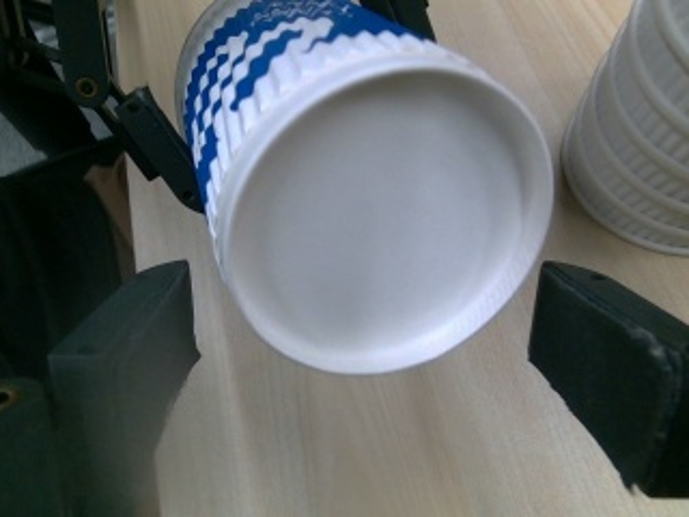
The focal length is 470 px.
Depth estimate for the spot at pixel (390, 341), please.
About 9.5 centimeters

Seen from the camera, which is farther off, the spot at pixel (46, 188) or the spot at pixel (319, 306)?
The spot at pixel (46, 188)

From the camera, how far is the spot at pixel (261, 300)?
About 8.2 centimeters

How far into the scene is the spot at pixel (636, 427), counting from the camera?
About 7.3 centimeters

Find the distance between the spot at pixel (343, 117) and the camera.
About 7.1 centimeters

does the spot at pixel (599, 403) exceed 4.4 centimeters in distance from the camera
Yes

